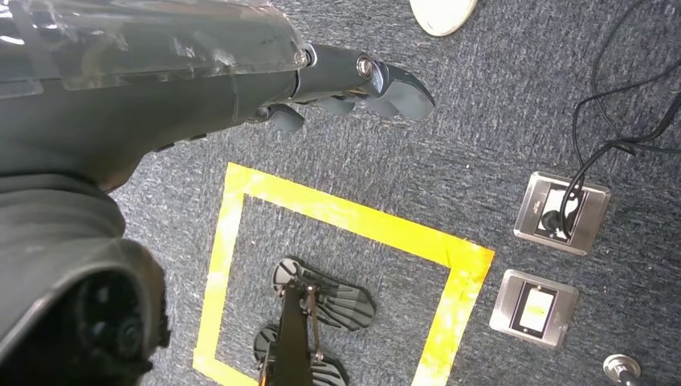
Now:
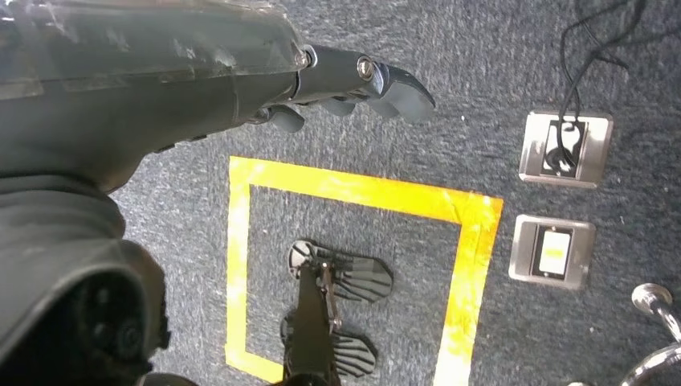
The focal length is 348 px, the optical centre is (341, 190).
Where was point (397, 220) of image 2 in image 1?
[388, 254]
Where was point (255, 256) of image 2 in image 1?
[239, 266]
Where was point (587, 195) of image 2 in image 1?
[575, 261]
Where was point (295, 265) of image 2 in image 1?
[279, 282]
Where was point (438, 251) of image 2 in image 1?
[423, 290]
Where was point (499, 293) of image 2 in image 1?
[477, 341]
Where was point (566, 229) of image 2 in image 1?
[551, 290]
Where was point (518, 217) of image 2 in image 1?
[506, 271]
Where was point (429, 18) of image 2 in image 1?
[449, 63]
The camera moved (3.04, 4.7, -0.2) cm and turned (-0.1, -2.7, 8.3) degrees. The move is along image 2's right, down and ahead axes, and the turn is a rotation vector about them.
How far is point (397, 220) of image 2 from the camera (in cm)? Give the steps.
In image 1: (388, 254)
Lens distortion: small
Corrected for the turn = (388, 254) rotated by (0.1, 2.7, -8.3) degrees = (414, 245)
Shift in y = 245 - 220 = 25 px
Pixels from centre = 245 - 190 = 55 px
Depth = (focal length × move down - pixels from centre × move ahead) / shift = (348 × 4.7 - 55 × (-0.2)) / 25 = (1635.6 - (-11)) / 25 = 1646.6 / 25 = 65.9 cm
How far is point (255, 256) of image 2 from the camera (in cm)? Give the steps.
In image 1: (239, 266)
Lens distortion: small
Corrected for the turn = (239, 266) rotated by (0.1, 2.7, -8.3) degrees = (268, 277)
Shift in y = 277 - 256 = 21 px
Pixels from centre = 277 - 190 = 87 px
Depth = (focal length × move down - pixels from centre × move ahead) / shift = (348 × 4.7 - 87 × (-0.2)) / 21 = (1635.6 - (-17.4)) / 21 = 1653 / 21 = 78.7 cm
